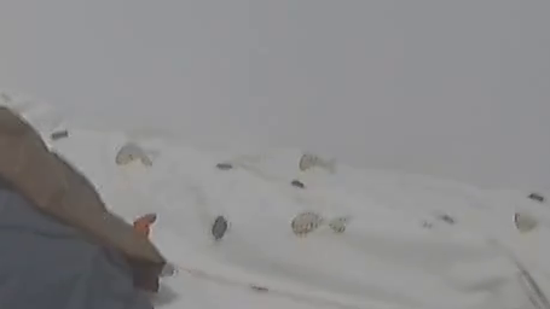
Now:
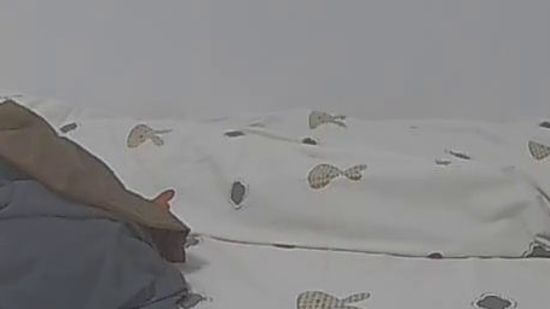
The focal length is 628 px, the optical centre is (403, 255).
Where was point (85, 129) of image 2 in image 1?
[74, 140]
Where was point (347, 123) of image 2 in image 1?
[337, 169]
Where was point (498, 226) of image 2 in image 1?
[475, 297]
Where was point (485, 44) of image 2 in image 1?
[484, 108]
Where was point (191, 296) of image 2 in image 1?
out of view
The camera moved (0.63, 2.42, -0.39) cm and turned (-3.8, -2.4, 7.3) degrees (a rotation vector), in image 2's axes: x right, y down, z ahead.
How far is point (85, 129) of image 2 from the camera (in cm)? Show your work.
In image 1: (74, 140)
Lens distortion: too large to triangulate
Estimated depth ≈ 110.6 cm
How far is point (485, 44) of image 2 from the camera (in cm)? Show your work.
In image 1: (484, 108)
Lens distortion: too large to triangulate
Estimated depth ≈ 125.2 cm
